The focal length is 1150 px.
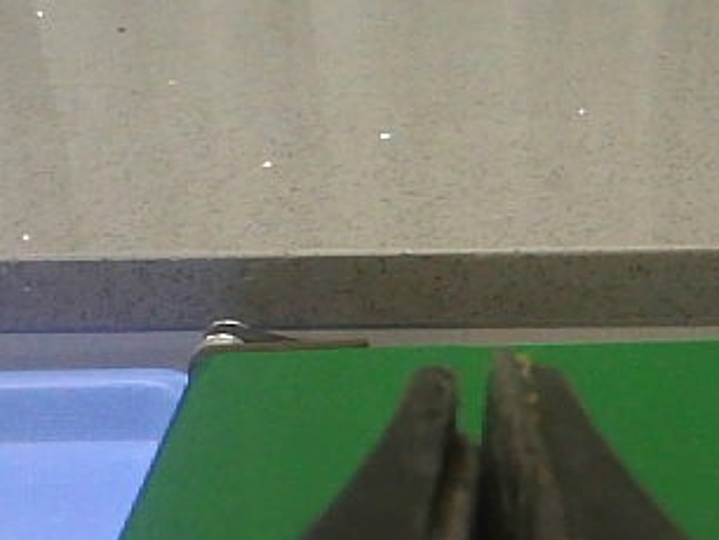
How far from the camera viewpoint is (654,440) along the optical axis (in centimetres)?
44.6

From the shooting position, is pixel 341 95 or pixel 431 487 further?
pixel 341 95

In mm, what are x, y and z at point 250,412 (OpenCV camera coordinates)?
(-44, 58, 488)

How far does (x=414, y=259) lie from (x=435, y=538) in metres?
0.47

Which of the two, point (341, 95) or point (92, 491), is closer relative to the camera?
point (92, 491)

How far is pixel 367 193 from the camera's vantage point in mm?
619

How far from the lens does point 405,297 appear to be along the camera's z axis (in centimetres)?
56.5

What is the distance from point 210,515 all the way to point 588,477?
356mm

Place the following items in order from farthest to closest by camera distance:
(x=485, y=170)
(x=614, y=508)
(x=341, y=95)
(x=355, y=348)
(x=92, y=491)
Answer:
(x=341, y=95)
(x=485, y=170)
(x=92, y=491)
(x=355, y=348)
(x=614, y=508)

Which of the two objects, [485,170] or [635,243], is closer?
[635,243]

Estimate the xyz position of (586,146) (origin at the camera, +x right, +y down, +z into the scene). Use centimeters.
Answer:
(13.2, -7.2, 66.1)

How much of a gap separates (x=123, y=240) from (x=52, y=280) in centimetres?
3.7

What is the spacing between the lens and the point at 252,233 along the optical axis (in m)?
0.58

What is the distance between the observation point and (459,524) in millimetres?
97

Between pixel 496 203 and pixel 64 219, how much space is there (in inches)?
8.77

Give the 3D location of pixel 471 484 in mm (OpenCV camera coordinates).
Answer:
(11, 20, 110)

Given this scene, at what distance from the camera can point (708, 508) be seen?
40.9 cm

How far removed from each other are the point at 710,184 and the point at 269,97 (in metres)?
0.31

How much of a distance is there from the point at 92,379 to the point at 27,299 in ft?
0.17

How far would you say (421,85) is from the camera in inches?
30.74

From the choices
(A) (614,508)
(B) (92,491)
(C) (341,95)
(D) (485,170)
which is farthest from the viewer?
(C) (341,95)

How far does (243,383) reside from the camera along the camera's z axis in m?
0.51

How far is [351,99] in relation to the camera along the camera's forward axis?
2.490ft
